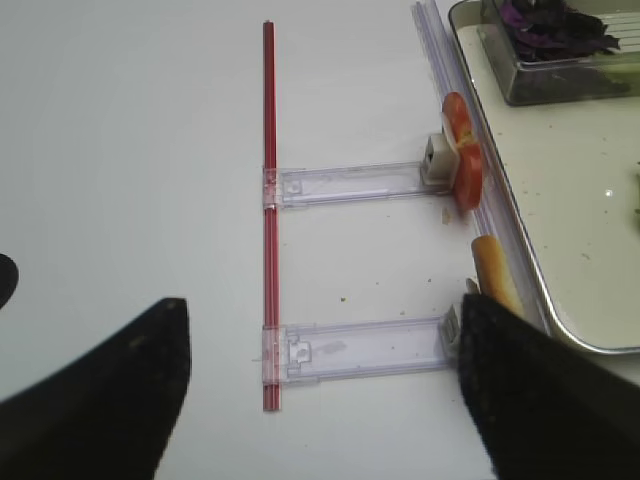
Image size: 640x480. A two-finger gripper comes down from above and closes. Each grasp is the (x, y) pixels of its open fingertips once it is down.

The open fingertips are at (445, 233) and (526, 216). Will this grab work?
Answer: No

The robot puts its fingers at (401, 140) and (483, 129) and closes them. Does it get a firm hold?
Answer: Yes

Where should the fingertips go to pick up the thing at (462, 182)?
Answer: [[409, 150], [490, 151]]

